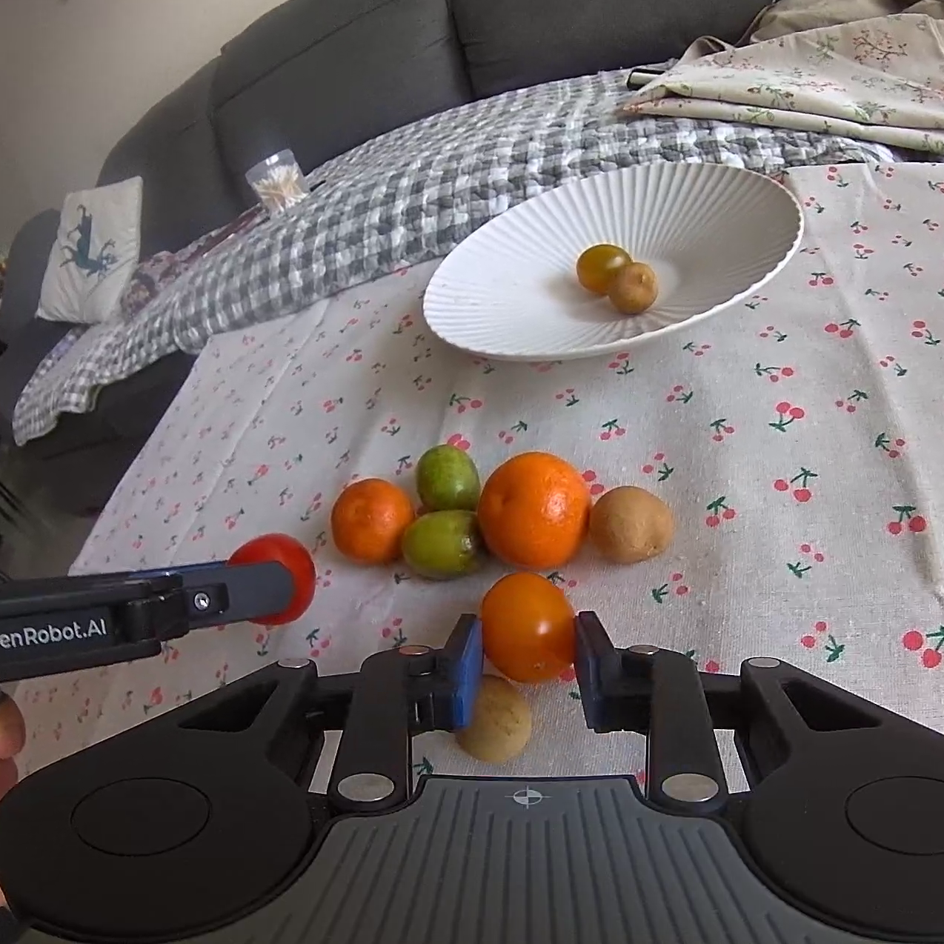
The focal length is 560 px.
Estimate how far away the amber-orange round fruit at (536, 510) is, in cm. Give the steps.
Physical size ~ 3.9 cm
Endpoints: (480, 498), (587, 522)
Apparent size = sqrt((587 - 480)**2 + (522 - 498)**2) = 110 px
Depth = focal length * physical size / apparent size = 560 * 3.9 / 110 = 19.9 cm
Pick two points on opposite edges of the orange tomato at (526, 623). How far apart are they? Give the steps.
Physical size ~ 3.0 cm
Endpoints: (525, 572), (529, 681)
Apparent size = sqrt((529 - 525)**2 + (681 - 572)**2) = 109 px
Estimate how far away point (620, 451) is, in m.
0.232
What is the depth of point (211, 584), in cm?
14.9
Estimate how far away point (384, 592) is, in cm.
22.5
